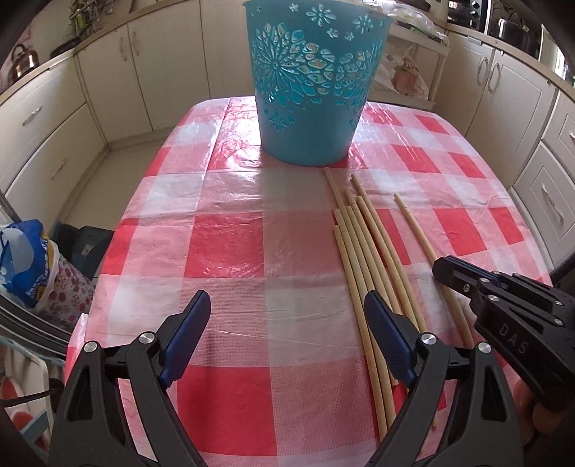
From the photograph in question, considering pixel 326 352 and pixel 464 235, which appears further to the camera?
pixel 464 235

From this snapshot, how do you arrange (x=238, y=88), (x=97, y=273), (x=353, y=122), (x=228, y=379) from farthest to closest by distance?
(x=238, y=88), (x=97, y=273), (x=353, y=122), (x=228, y=379)

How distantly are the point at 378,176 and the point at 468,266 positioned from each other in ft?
0.421

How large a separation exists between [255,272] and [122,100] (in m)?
1.259

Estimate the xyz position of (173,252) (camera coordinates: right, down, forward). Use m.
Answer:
(-0.082, 0.014, 0.147)

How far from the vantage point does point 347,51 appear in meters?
0.110

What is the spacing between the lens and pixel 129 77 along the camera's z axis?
2.181ft

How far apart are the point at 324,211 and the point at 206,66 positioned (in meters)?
0.988

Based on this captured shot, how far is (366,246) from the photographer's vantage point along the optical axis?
154 mm

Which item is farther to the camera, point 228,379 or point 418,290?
point 418,290

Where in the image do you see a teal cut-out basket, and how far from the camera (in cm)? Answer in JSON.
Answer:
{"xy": [313, 89], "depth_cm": 14.0}

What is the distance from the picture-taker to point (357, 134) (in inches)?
10.01

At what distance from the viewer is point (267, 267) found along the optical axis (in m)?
0.144

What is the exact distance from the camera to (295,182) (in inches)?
7.69

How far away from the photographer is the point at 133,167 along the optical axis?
2.904 ft

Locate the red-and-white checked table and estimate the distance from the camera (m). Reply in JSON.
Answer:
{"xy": [223, 244], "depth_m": 0.154}

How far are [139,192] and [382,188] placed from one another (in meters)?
0.238

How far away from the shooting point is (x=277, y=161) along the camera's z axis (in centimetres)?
21.4

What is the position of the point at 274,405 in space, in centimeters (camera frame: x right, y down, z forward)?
(-0.6, 9.2, 9.3)
